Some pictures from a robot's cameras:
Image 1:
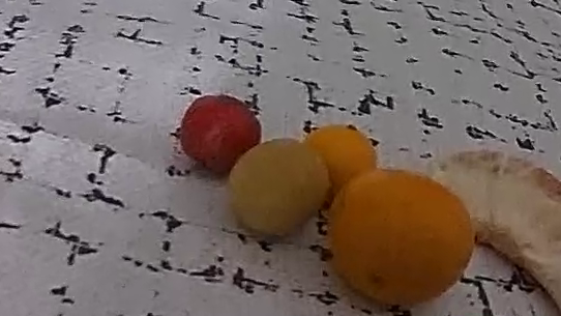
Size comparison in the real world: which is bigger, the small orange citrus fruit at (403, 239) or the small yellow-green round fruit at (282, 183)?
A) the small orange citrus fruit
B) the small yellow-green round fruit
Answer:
A) the small orange citrus fruit
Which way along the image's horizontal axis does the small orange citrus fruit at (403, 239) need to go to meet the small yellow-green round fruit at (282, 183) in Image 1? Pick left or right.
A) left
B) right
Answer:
A) left
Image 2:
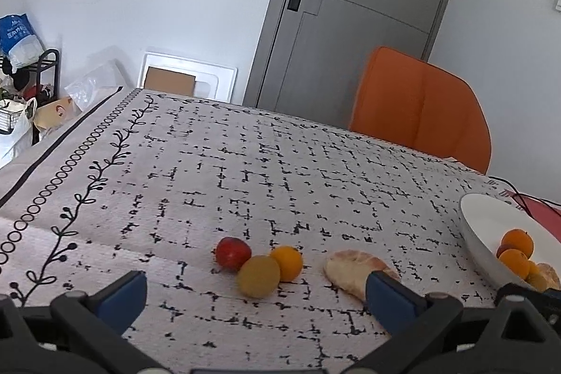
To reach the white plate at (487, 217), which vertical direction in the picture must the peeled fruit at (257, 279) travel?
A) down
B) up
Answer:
B) up
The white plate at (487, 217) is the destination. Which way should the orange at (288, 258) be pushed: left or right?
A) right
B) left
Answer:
A) right
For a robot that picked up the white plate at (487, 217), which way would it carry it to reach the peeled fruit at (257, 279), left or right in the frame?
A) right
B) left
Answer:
B) left
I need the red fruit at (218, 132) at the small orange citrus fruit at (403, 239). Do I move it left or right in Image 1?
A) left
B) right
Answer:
B) right
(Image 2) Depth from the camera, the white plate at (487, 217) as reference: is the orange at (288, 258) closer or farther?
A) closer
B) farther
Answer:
A) closer
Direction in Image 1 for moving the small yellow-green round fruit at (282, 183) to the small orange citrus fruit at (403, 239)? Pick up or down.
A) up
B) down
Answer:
B) down
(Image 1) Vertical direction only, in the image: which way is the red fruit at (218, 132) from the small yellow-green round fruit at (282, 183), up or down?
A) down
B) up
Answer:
B) up
